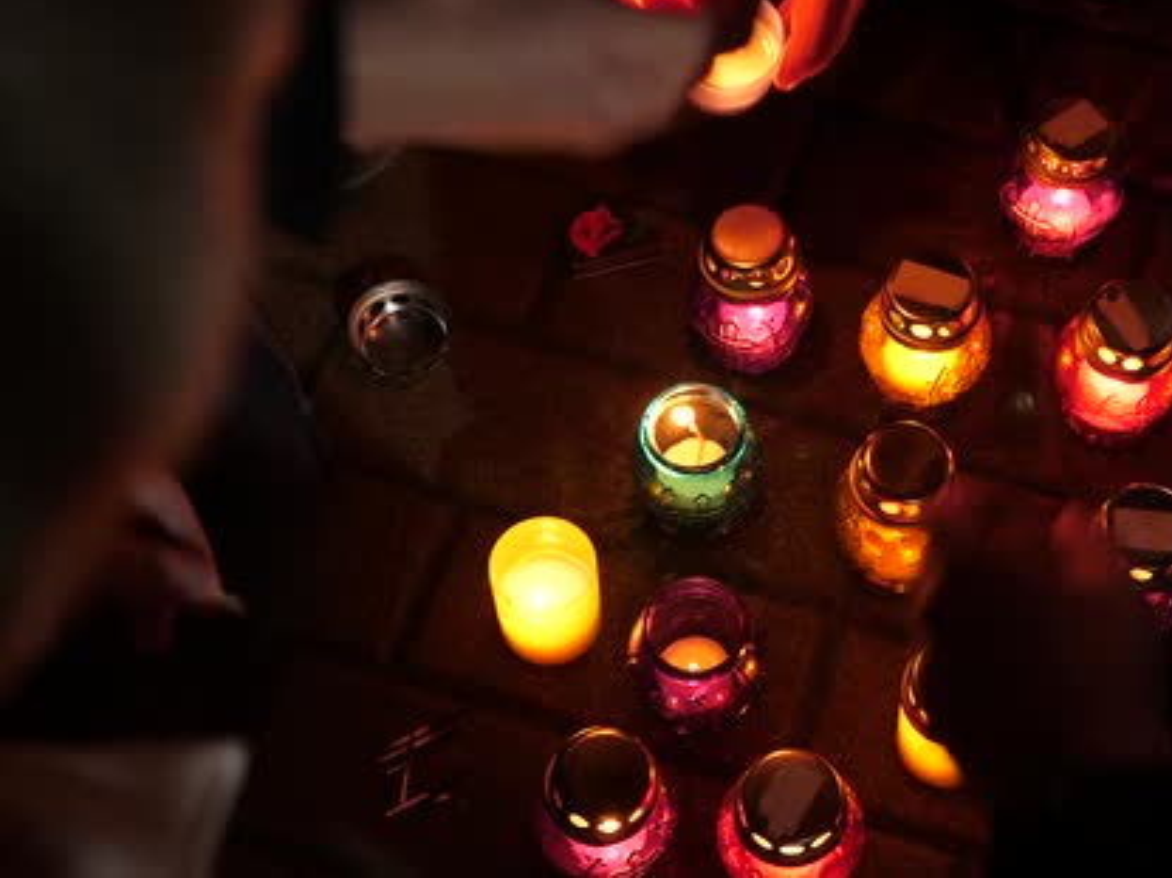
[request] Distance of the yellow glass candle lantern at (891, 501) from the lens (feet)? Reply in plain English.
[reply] 4.7 ft.
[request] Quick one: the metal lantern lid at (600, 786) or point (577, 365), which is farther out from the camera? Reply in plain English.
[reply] The more distant is point (577, 365).
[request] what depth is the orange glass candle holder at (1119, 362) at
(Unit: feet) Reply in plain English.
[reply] Estimated at 4.9 ft.
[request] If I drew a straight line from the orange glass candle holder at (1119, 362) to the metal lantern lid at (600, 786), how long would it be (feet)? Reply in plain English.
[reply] roughly 1.3 ft
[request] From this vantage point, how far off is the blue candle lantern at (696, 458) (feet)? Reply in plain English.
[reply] The camera is 4.8 ft from the blue candle lantern at (696, 458).
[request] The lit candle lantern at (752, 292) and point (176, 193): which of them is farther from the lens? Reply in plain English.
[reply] Farther: the lit candle lantern at (752, 292)
